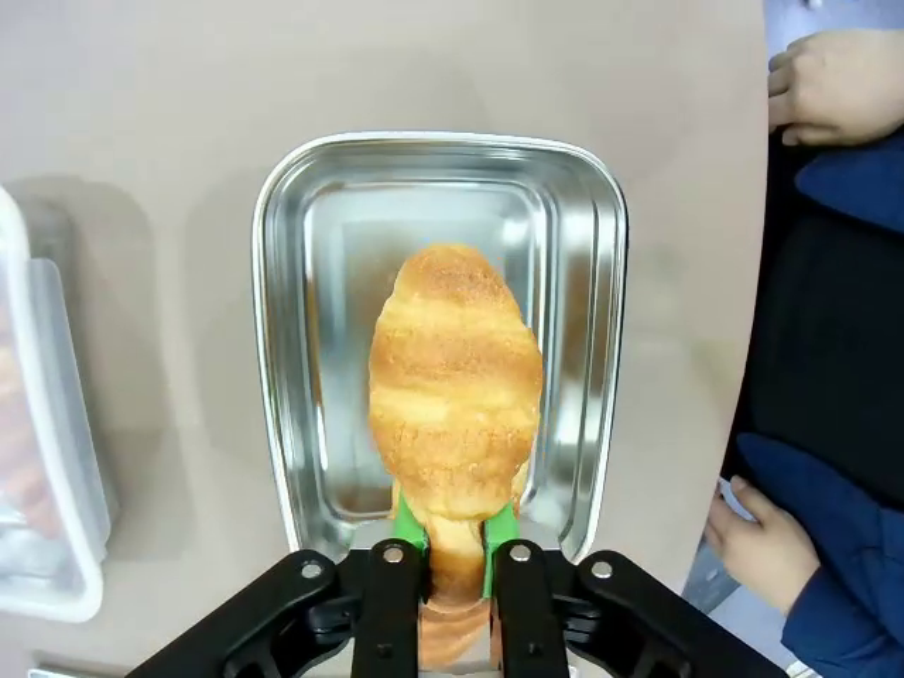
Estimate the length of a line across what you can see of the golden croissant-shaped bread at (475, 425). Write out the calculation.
Physical span ≈ 3.9 cm
Edge pixels: (370, 425), (537, 425)
Span in the image = 537 - 370 = 167 px
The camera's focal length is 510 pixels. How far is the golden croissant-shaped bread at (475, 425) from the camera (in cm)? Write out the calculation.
Distance = focal length * physical span / span in the image = 510 * 3.9 / 167 = 11.9 cm
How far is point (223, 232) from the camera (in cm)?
19.6
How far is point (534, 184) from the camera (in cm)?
20.5
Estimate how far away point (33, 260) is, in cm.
13.1
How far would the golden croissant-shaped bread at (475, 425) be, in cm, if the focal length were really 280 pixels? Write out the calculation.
Distance = focal length * physical span / span in the image = 280 * 3.9 / 167 = 6.5 cm
